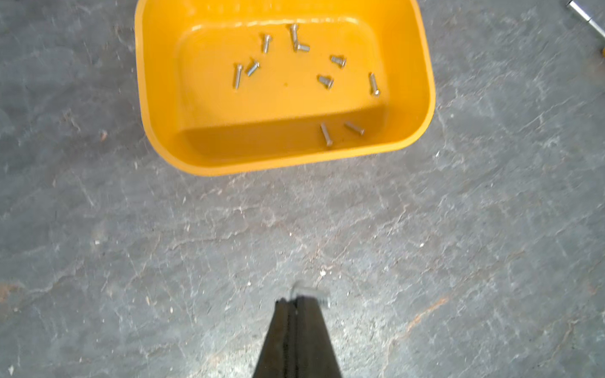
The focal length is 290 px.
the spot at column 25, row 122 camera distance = 242 millimetres
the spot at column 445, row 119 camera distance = 328 millimetres
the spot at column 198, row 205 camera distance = 271 millimetres
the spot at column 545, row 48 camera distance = 362 millimetres
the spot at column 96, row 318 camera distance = 251 millimetres
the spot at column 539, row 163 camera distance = 351 millimetres
